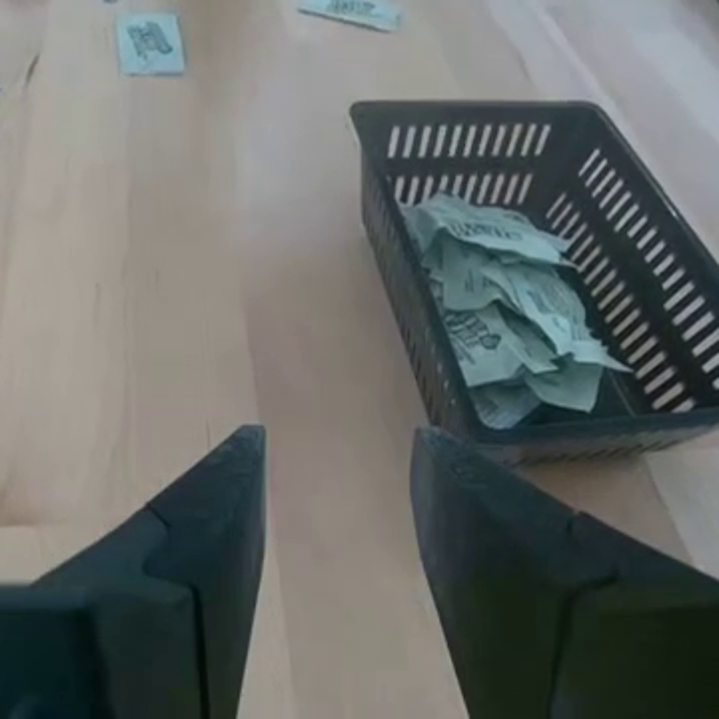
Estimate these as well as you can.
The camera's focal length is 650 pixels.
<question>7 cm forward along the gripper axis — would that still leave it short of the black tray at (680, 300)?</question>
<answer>Yes</answer>
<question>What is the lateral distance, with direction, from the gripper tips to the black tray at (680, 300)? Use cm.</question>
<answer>Right by 13.4 cm</answer>
